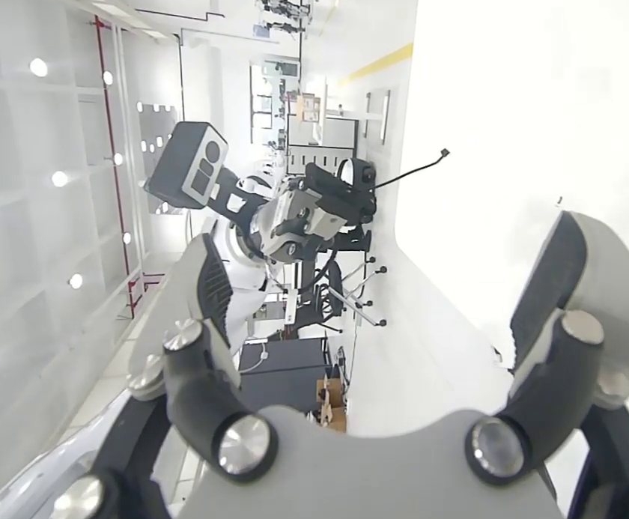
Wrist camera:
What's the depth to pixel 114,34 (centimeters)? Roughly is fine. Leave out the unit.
638
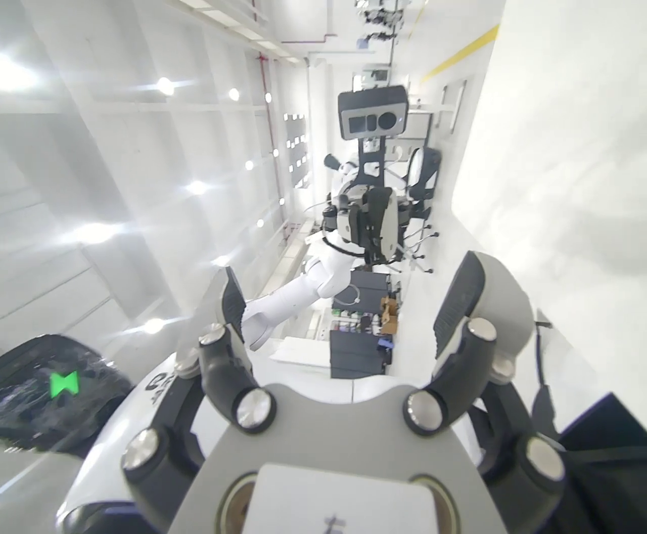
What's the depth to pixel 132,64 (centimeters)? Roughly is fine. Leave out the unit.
389
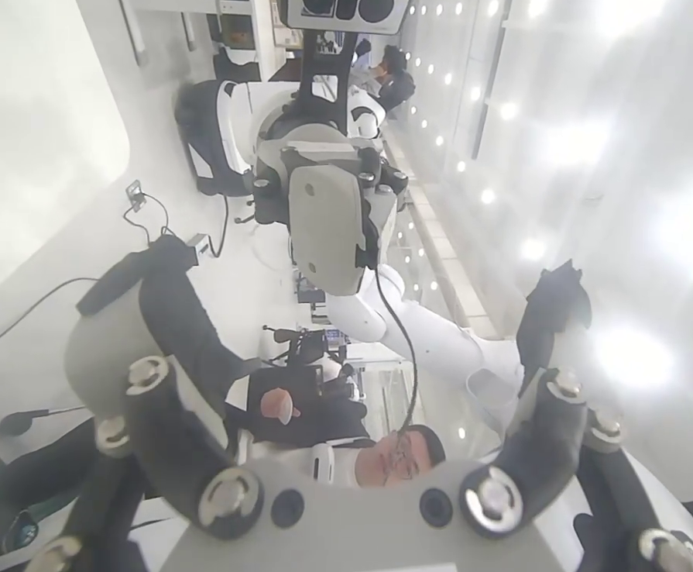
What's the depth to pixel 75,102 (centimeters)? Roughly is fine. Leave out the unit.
40
